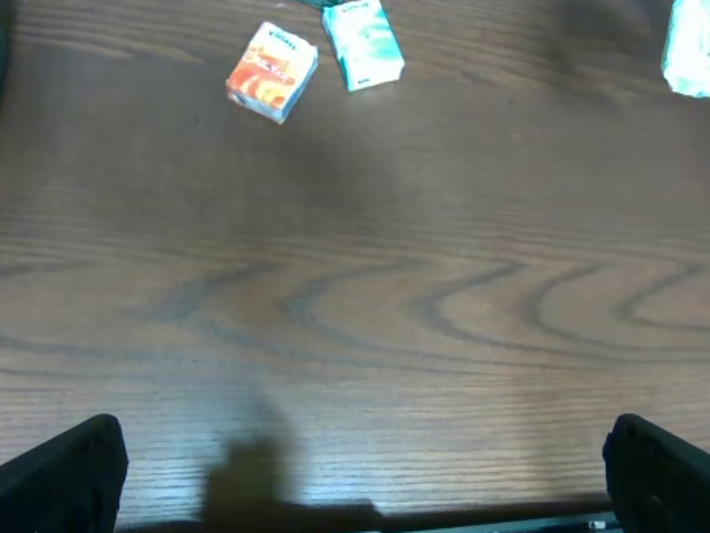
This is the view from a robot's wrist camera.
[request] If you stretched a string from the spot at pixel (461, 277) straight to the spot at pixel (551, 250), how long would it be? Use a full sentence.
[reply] The segment joining the spot at pixel (461, 277) and the spot at pixel (551, 250) has a length of 9.5 centimeters.
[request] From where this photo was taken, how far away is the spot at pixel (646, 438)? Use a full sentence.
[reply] Along the camera's viewing axis, the spot at pixel (646, 438) is 8.0 centimeters out.
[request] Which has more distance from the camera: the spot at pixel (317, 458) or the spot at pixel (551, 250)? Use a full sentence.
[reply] Comparing how far the spot at pixel (551, 250) and the spot at pixel (317, 458) are from the camera, the farther is the spot at pixel (551, 250).
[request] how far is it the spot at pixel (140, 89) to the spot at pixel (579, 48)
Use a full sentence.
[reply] The actual distance between the spot at pixel (140, 89) and the spot at pixel (579, 48) is close to 43.4 centimeters.
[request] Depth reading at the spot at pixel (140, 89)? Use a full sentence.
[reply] The range from the camera to the spot at pixel (140, 89) is 42.3 centimeters.
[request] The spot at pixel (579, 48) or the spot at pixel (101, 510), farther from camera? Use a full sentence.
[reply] For the spot at pixel (579, 48) versus the spot at pixel (101, 510), the deeper object is the spot at pixel (579, 48).
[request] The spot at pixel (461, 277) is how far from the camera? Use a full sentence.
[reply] In camera coordinates, the spot at pixel (461, 277) has a depth of 43.8 centimeters.
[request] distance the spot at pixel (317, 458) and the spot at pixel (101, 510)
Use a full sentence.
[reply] Going straight from the spot at pixel (317, 458) to the spot at pixel (101, 510) covers 31.4 centimeters.
